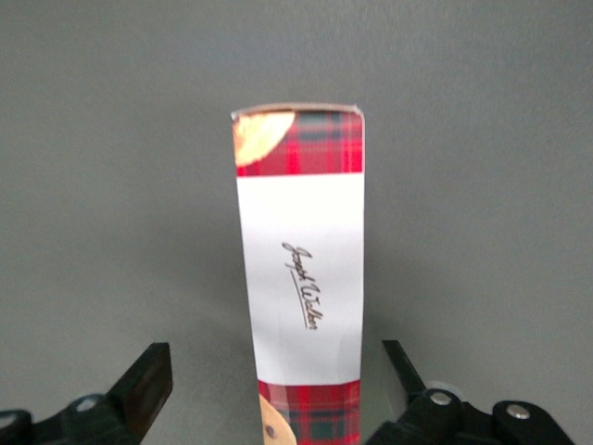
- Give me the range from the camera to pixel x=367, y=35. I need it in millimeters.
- 176mm.
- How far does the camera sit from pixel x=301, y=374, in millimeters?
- 136mm.
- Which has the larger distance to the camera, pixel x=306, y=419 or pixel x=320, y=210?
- Pixel x=306, y=419.
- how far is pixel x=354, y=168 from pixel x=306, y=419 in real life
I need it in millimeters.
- 99mm.
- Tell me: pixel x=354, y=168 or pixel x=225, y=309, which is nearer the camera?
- Pixel x=354, y=168.
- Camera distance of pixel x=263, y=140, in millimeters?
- 116mm.
